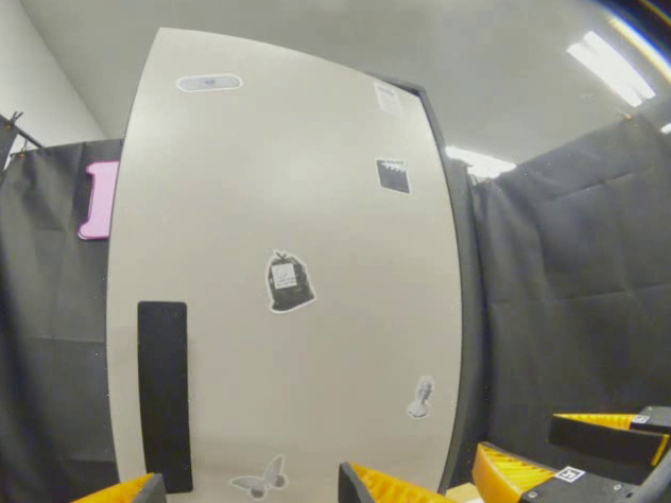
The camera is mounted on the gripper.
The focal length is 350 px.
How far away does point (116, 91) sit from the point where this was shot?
193.7 cm

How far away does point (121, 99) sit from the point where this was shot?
203.9 cm

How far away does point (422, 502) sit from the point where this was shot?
9.5 cm

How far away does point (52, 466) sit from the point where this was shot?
48.8 cm

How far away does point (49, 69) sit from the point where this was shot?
138.9 cm

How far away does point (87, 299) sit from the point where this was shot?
73.4 cm

